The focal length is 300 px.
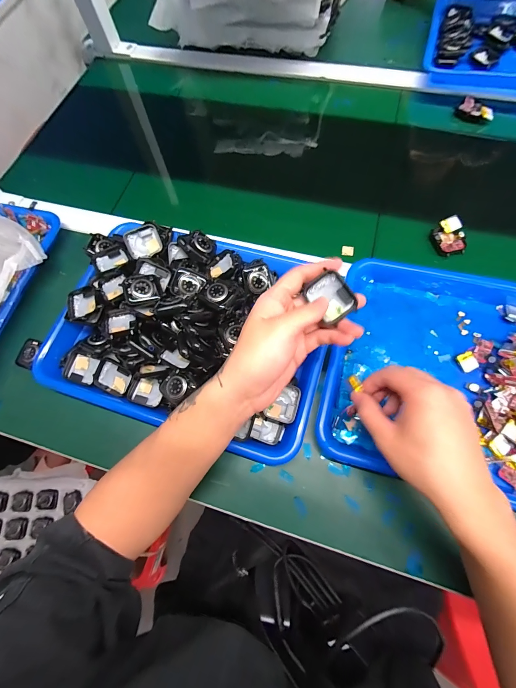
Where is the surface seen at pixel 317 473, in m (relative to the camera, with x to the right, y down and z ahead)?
(0.065, 0.144, 0.326)

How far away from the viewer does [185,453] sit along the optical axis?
0.260m

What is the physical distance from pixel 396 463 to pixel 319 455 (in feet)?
0.332

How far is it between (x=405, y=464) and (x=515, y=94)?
665mm

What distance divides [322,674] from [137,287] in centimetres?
49.3

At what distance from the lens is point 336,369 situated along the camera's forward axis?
34.2 centimetres

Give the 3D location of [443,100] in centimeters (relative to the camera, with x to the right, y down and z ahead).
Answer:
(32.1, -42.0, 52.9)

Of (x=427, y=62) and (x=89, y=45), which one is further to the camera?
(x=89, y=45)

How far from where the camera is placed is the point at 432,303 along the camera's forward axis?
38.2cm

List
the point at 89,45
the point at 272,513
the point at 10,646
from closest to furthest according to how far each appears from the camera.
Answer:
the point at 10,646 → the point at 272,513 → the point at 89,45

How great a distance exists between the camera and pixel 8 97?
102.4cm

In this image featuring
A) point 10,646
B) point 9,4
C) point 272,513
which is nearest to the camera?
point 10,646

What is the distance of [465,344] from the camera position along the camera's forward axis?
0.360 metres

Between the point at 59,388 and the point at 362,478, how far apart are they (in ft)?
1.177

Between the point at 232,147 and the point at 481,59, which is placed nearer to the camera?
the point at 481,59

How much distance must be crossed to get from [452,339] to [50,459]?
120.2cm

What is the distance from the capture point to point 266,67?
61.7 centimetres

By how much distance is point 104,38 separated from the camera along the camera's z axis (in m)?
0.601

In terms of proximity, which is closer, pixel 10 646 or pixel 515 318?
pixel 10 646

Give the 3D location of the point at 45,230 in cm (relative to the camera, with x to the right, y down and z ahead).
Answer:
(-31.5, -16.6, 44.6)

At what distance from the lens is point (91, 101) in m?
0.633

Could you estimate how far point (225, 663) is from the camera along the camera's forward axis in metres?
0.260

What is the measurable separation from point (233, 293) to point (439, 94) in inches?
20.98
